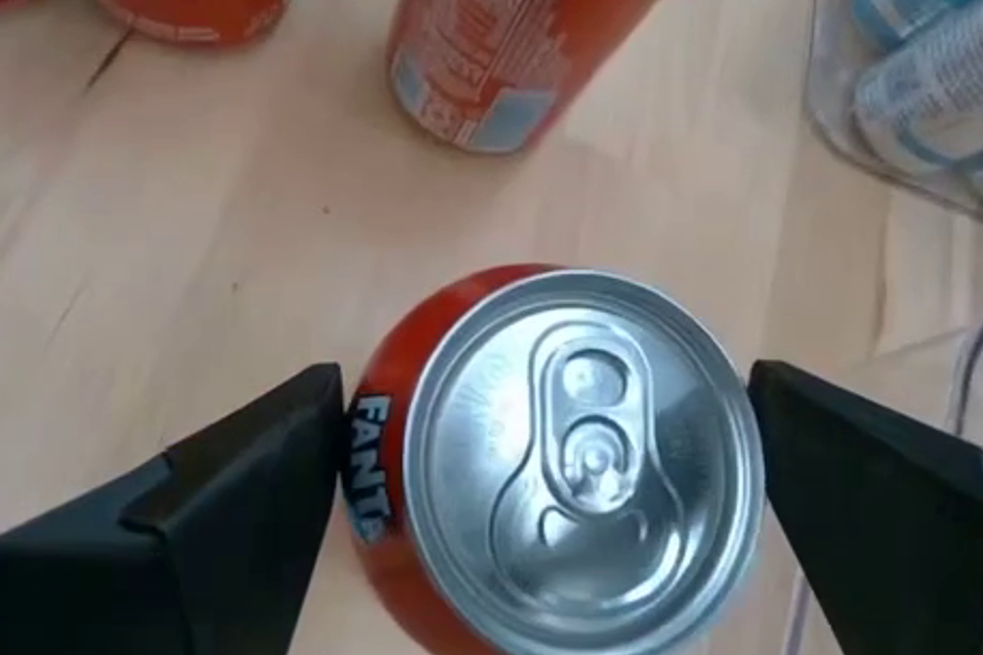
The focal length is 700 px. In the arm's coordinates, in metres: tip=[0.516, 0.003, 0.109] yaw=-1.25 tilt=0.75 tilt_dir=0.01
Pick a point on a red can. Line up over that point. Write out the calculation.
Red can: at (551, 467)
Going straight down, the gripper lands at: (546, 409)
Offset right in the picture ≈ -0.007 m
Offset up in the picture ≈ -0.011 m
Picture right, in the arm's axes = (cos(yaw), sin(yaw)) = (cos(-1.25), sin(-1.25)) = (0.315, -0.949)
Picture up, in the arm's axes = (-sin(yaw), cos(yaw)) = (0.949, 0.315)
Move = offset right · picture right + offset up · picture up = -0.007 · (0.315, -0.949) + (-0.011) · (0.949, 0.315) = (-0.013, 0.003) m
New position = tip + move = (0.516, 0.003) + (-0.013, 0.003) = (0.503, 0.006) m
Length of the move = √((-0.013)² + 0.003²) = 0.013 m
Lined up before moving (within 0.02 m)? 0.013 < 0.02, so yes
